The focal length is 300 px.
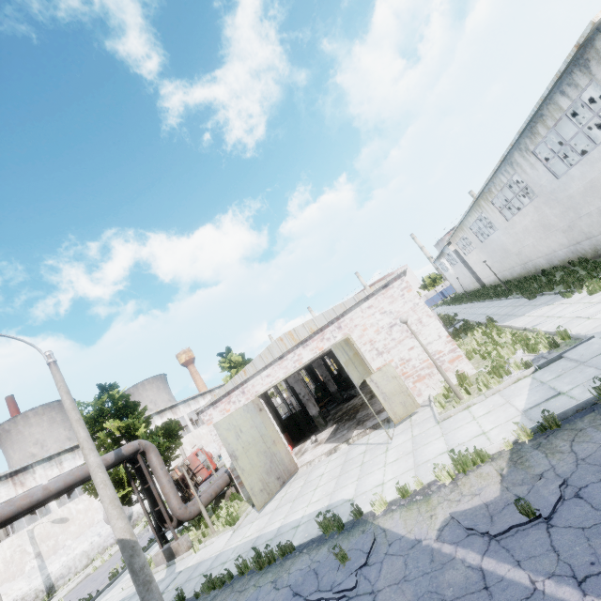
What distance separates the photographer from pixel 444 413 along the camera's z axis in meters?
9.80

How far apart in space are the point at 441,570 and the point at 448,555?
0.28 m

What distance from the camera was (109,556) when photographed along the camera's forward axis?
23250mm

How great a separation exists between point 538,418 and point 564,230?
17.3 meters

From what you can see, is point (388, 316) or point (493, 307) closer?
point (388, 316)

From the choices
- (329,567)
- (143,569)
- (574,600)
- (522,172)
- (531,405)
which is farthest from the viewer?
(522,172)

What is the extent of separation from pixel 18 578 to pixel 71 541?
12.3ft

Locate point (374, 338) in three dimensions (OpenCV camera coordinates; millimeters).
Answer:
(3283, 1694, 13383)

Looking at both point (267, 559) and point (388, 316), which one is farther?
point (388, 316)

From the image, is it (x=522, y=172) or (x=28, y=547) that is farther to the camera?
(x=28, y=547)

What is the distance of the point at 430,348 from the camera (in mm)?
12641

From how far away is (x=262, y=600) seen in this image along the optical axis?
672 cm

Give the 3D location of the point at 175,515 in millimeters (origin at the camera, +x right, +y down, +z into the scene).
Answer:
(-5831, 9980, 13977)

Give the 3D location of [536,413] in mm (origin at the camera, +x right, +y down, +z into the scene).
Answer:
(5502, 2636, 7000)

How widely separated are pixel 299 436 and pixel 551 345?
15699mm

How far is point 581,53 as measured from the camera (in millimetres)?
11125

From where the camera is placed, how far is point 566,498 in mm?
4531

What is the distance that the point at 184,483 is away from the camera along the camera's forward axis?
25.6 m

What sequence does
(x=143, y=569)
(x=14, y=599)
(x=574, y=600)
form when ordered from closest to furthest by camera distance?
1. (x=574, y=600)
2. (x=143, y=569)
3. (x=14, y=599)

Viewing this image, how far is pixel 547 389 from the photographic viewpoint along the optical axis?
7.62 meters

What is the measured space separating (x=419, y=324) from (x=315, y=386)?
59.2ft

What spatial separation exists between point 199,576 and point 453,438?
31.0 feet

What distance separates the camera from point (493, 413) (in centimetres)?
820
